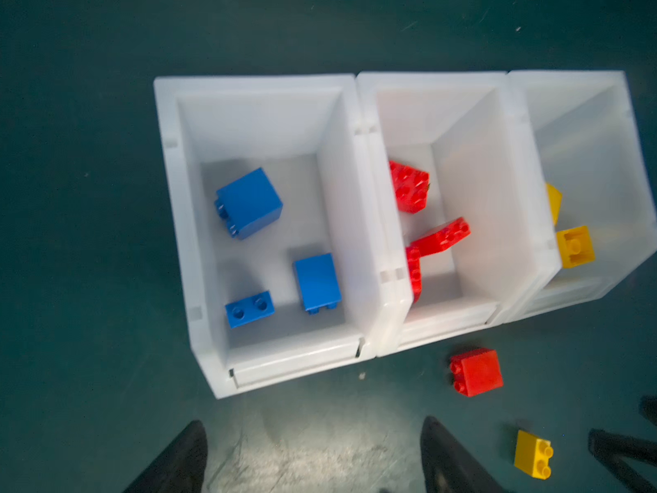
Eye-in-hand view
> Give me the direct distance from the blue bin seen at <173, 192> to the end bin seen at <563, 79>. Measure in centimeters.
Approx. 29.7 centimeters.
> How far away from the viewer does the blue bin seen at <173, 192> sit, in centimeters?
Approx. 14.6 centimeters.
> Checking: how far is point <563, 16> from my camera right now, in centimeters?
Approx. 36.0 centimeters.
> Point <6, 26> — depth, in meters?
Approx. 0.205 meters.
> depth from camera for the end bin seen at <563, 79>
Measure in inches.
Approx. 9.3 inches.
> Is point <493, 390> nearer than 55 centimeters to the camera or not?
Yes.
